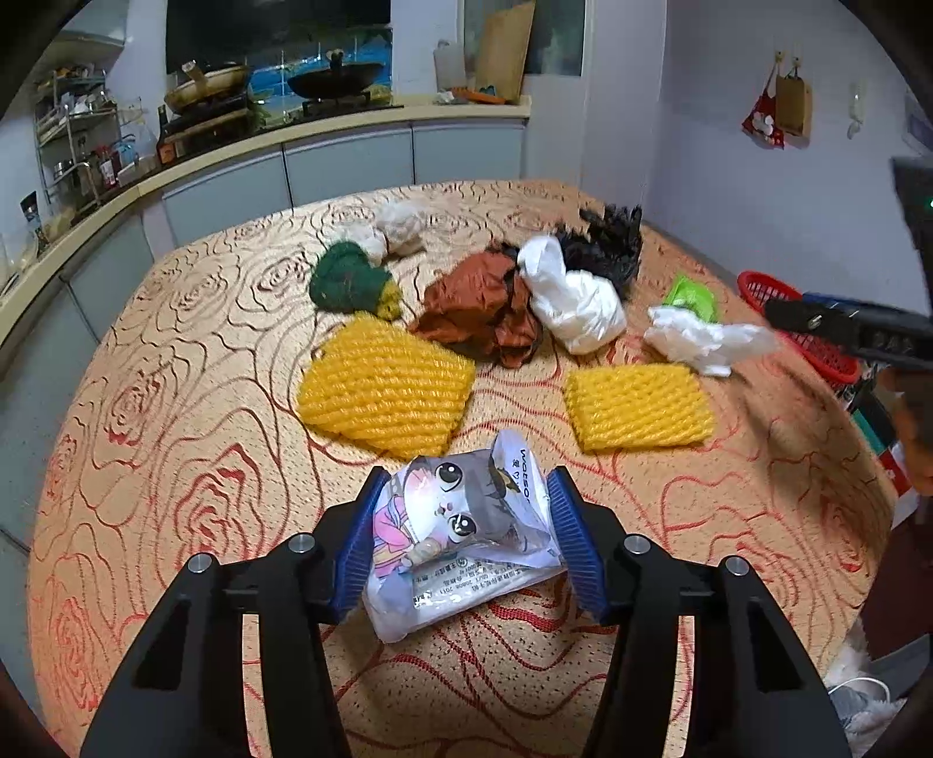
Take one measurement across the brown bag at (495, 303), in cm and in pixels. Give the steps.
Physical span: about 6.3 cm
Edges: (437, 278), (539, 322)
Span in pixels = sqrt((539 - 437)^2 + (322 - 278)^2) = 111 px
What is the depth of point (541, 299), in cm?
18.9
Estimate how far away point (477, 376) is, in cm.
19.8
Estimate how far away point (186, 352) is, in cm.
21.1
